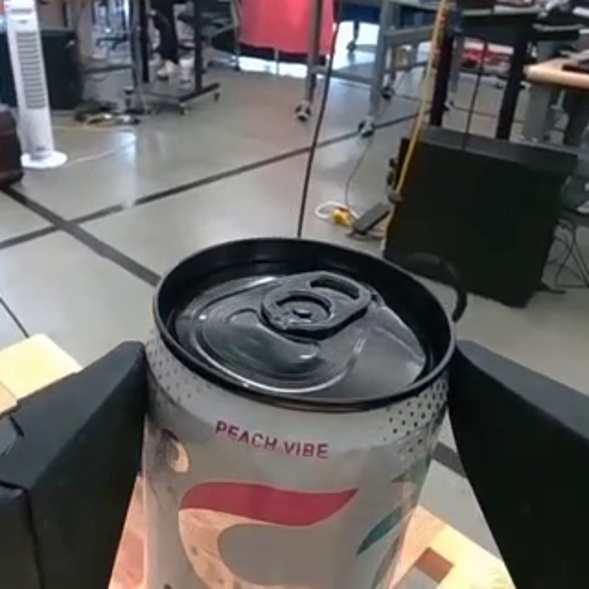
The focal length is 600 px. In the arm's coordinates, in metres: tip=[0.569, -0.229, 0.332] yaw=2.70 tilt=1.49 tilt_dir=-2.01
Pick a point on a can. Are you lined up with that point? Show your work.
Can: pixel (297, 407)
Spot straight below the gripper: (304, 362)
Offset right in the image ≈ -0.003 m
Offset up in the image ≈ -0.019 m
Image right, in the arm's axes = (cos(yaw), sin(yaw)) = (cos(2.70), sin(2.70)) = (-0.904, 0.427)
Image up, in the arm's axes = (-sin(yaw), cos(yaw)) = (-0.427, -0.904)
Move = offset right × image right + offset up × image up = -0.003 × (-0.904, 0.427) + (-0.019) × (-0.427, -0.904) = (0.011, 0.016) m
Goal = tip + move = (0.569, -0.229) + (0.011, 0.016) = (0.580, -0.213) m
Distance to move = √(0.011² + 0.016²) = 0.019 m
Lined up (within 0.02 m)? 0.019 < 0.02, so yes
